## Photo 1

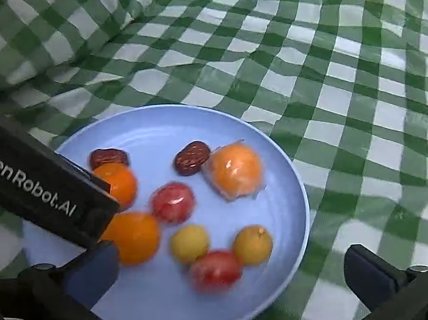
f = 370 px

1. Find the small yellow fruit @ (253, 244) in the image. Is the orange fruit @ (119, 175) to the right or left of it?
left
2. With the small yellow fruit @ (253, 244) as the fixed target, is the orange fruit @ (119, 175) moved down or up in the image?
down
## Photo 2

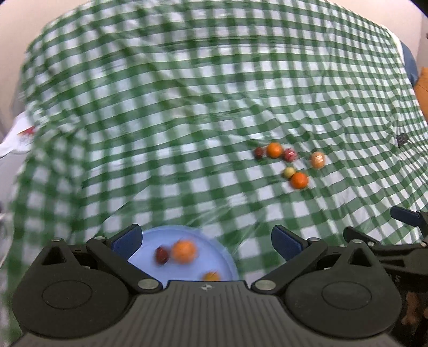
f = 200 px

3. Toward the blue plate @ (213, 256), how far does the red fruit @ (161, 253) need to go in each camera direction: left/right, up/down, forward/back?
right: 0.083 m, down: 0.002 m and forward: 0.001 m
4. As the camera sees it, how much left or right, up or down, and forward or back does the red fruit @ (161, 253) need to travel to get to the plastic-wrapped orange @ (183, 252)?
right: 0.038 m, up: 0.009 m and back: 0.012 m
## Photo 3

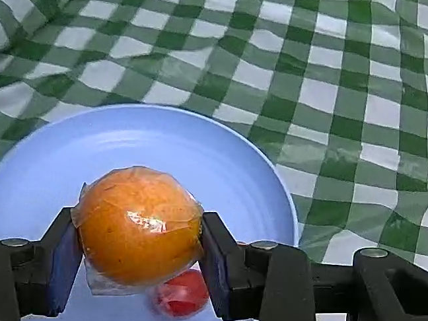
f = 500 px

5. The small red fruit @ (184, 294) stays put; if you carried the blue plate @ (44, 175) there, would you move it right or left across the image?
right
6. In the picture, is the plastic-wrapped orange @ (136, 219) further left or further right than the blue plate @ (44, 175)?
right
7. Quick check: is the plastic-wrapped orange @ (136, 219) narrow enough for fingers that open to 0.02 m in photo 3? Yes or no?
no
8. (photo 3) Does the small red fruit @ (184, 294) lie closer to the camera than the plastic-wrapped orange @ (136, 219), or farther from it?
farther
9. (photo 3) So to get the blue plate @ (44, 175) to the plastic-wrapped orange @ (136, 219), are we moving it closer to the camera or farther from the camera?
closer
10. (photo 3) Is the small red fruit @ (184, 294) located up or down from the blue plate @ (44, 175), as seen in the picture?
down
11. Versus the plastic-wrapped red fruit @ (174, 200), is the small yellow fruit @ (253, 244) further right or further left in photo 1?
right
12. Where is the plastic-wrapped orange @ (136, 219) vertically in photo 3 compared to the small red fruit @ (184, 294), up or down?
up
